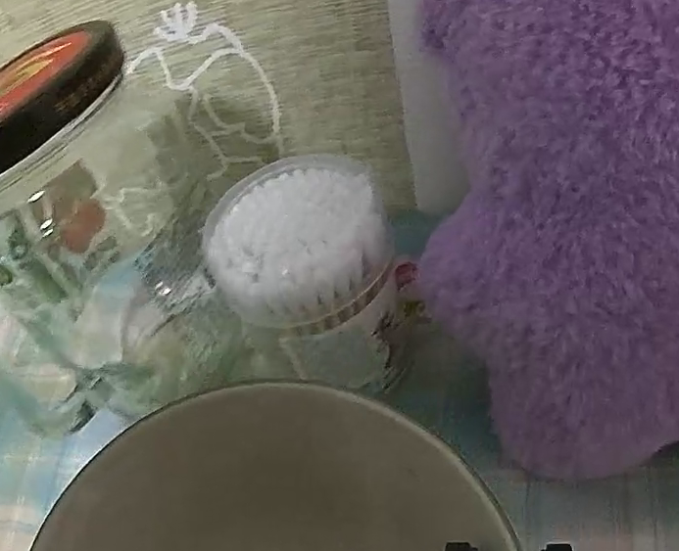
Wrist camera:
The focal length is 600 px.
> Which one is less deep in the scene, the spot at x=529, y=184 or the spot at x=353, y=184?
the spot at x=529, y=184
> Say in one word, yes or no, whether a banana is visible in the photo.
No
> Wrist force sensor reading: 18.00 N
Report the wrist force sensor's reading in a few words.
18.00 N
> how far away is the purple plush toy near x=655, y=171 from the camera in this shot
around 12.1 centimeters
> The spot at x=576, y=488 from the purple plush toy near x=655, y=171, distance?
around 10.7 centimeters
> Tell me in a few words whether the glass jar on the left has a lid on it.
Yes, it has a lid.
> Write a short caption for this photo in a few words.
Cotton swabs, glass jar and fuzzy purple plush
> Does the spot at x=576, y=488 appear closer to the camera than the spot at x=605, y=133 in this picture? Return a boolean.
false
